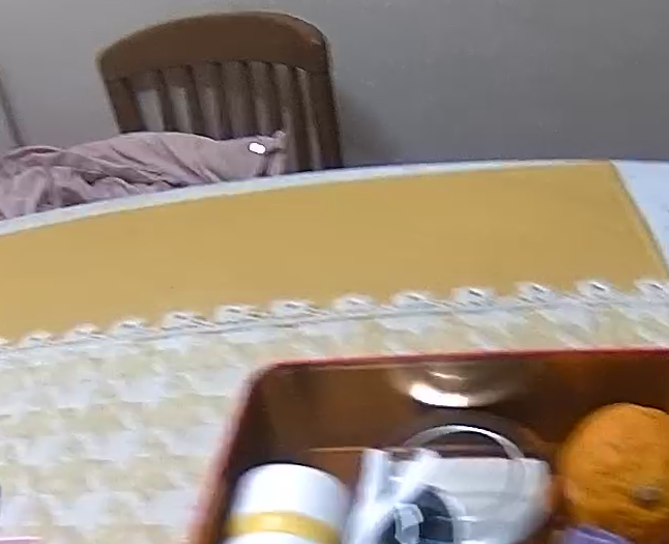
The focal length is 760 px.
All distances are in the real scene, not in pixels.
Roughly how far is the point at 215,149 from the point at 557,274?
682 millimetres

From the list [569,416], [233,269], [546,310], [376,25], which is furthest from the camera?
[376,25]

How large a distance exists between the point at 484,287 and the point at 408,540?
0.729ft

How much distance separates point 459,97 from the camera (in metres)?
1.252

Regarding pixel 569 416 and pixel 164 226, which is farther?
pixel 164 226

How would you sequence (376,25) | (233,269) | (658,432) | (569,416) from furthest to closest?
(376,25), (233,269), (569,416), (658,432)

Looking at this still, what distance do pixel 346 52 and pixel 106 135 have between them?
0.444 metres

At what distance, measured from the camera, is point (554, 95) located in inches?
48.52

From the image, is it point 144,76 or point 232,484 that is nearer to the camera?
point 232,484

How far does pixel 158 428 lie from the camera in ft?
1.270

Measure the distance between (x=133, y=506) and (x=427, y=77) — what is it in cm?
102.7

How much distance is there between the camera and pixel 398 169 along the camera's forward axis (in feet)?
1.948

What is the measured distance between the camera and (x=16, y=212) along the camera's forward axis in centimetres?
102.2

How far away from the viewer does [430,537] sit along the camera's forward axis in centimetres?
24.9

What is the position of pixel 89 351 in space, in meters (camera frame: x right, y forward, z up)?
(-0.151, 0.459, -0.045)

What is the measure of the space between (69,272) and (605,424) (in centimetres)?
42.1

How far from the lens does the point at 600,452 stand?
25.1 centimetres

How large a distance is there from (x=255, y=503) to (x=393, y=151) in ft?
3.613

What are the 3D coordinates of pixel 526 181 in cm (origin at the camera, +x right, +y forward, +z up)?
(13.7, 54.6, 6.8)

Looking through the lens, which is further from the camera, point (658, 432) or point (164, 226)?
point (164, 226)

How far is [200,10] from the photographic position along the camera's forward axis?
120.6cm

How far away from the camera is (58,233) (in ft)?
2.025

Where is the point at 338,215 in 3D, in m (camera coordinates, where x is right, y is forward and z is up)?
(0.002, 0.546, 0.041)
